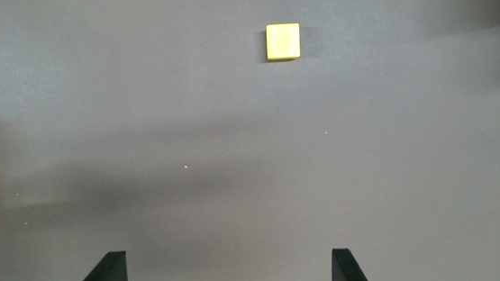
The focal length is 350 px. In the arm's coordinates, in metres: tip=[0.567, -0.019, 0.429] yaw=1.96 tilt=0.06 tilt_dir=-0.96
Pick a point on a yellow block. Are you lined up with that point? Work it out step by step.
Yellow block: pixel (283, 37)
Where the gripper would land: (258, 132)
Offset right in the image ≈ 0.040 m
Offset up in the image ≈ 0.148 m
Image right, in the arm's axes = (cos(yaw), sin(yaw)) = (cos(1.96), sin(1.96)) = (-0.379, 0.925)
Image up, in the arm's axes = (-sin(yaw), cos(yaw)) = (-0.925, -0.379)
Move = offset right × image right + offset up × image up = 0.040 × (-0.379, 0.925) + 0.148 × (-0.925, -0.379) = (-0.152, -0.019) m
Goal = tip + move = (0.567, -0.019) + (-0.152, -0.019) = (0.415, -0.038) m
Distance to move = √((-0.152)² + (-0.019)²) = 0.153 m
Lined up (within 0.02 m)? 0.153 ≥ 0.02, so no
